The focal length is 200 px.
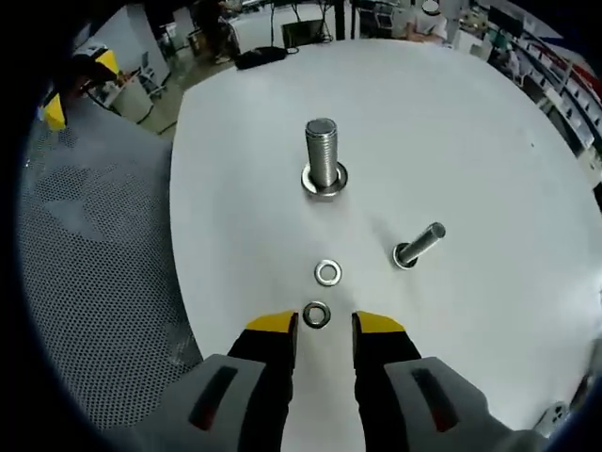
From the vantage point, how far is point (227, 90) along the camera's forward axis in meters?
0.27

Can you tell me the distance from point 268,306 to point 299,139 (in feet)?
0.54

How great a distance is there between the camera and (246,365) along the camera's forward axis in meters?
0.06

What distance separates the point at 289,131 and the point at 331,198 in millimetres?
101

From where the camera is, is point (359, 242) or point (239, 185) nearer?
point (359, 242)

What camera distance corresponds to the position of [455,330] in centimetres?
11.5

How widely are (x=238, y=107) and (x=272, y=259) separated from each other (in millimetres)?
234

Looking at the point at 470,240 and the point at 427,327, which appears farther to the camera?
the point at 470,240

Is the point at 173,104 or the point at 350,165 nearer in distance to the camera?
the point at 350,165

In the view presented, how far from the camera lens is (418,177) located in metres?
0.17

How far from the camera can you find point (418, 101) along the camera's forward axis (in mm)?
226

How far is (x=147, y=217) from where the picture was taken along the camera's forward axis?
0.584ft

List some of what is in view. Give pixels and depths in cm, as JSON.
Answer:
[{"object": "upright threaded stud", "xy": [322, 155], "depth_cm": 12.2}, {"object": "small metal washer", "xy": [316, 314], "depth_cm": 13.3}, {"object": "smaller bolt", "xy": [419, 245], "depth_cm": 10.0}, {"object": "smooth white table", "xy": [469, 123], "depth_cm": 20.8}]

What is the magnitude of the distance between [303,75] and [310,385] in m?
0.40

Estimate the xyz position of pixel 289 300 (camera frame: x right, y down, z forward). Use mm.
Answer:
(-19, 54, 138)

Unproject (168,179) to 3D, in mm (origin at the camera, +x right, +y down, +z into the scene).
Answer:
(-194, -62, 205)

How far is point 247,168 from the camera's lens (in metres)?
0.19

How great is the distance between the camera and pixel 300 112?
21.9 centimetres
